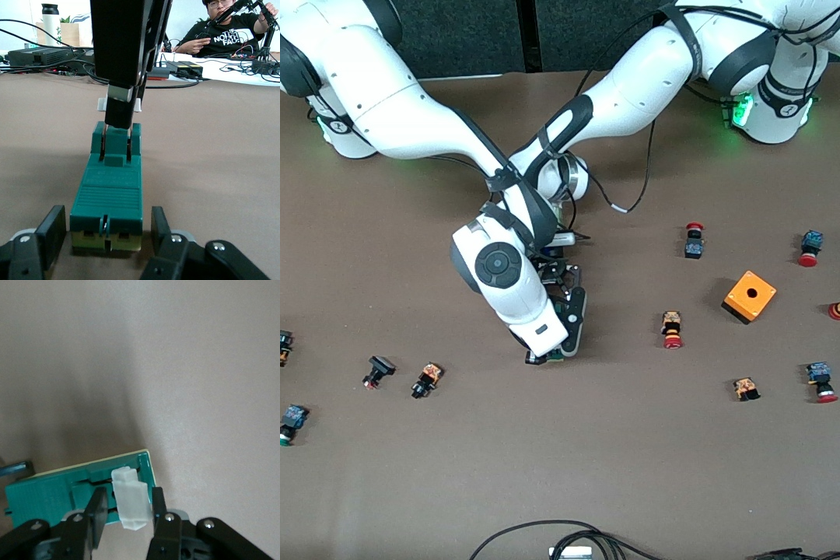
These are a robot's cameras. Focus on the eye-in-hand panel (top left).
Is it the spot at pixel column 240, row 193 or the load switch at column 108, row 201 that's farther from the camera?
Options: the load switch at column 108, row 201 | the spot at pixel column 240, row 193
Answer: the spot at pixel column 240, row 193
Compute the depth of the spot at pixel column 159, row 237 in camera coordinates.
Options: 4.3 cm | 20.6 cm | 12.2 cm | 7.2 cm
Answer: 12.2 cm
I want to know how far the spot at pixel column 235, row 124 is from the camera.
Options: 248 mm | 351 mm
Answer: 351 mm
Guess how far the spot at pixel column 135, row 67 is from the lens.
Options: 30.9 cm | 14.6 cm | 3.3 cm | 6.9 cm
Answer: 14.6 cm
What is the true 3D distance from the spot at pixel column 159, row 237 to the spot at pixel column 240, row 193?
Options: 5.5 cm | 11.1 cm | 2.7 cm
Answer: 11.1 cm
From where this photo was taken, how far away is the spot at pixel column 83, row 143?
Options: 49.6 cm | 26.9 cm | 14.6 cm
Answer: 26.9 cm
